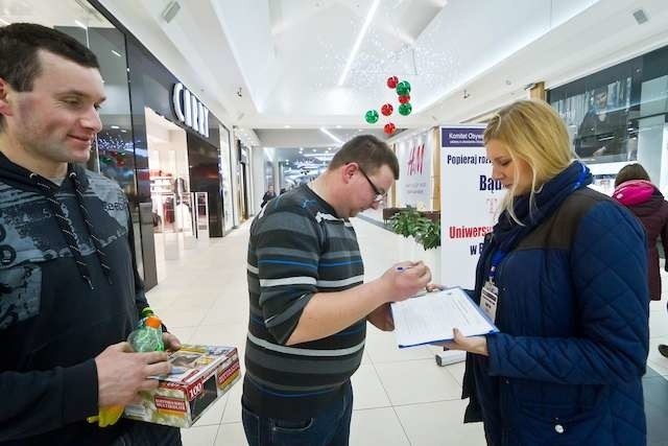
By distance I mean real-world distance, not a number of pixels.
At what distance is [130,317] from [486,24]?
289 inches

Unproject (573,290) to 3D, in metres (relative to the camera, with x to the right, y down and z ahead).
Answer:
(0.61, 0.17, 0.92)

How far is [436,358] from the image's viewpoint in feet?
9.16

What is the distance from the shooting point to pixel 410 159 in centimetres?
1512

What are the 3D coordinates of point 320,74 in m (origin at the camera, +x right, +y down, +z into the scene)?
(-0.37, -4.24, 10.26)

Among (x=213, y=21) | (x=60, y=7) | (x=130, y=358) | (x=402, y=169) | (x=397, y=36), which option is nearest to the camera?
(x=130, y=358)

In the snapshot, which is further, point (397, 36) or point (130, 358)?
point (397, 36)

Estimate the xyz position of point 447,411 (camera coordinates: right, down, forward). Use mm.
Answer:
(697, 1157, 2207)

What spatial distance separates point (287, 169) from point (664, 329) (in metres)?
26.5

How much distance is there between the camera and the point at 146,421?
2.82 ft

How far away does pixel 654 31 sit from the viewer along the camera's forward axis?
193 inches

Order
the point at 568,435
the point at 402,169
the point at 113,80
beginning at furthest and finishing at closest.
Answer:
the point at 402,169 → the point at 113,80 → the point at 568,435

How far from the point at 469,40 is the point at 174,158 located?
7.45 m

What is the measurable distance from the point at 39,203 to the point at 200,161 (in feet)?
29.8

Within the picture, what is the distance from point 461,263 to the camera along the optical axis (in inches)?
107

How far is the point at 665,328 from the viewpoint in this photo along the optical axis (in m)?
3.23

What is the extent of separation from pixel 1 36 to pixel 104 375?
2.48 ft

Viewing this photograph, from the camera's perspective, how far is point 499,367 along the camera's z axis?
0.93m

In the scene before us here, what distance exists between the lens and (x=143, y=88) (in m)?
4.60

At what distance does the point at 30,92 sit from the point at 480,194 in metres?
2.59

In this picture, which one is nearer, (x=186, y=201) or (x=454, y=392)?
(x=454, y=392)

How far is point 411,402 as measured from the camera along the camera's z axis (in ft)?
7.55

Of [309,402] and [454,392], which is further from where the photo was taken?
[454,392]
